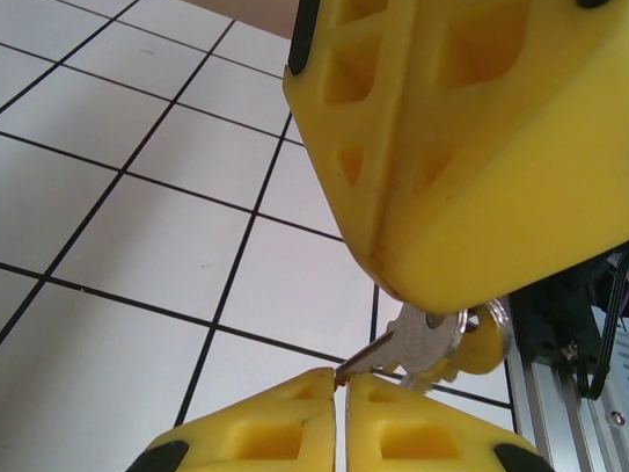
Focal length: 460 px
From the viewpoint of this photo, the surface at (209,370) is 26 cm away.
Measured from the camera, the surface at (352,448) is 6 cm away.
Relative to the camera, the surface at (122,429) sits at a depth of 23 cm.
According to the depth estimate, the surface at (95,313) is 26 cm from the camera.
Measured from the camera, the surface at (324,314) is 30 cm away.
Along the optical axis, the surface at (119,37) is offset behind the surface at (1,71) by 8 cm.
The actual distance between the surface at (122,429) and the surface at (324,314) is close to 13 cm.
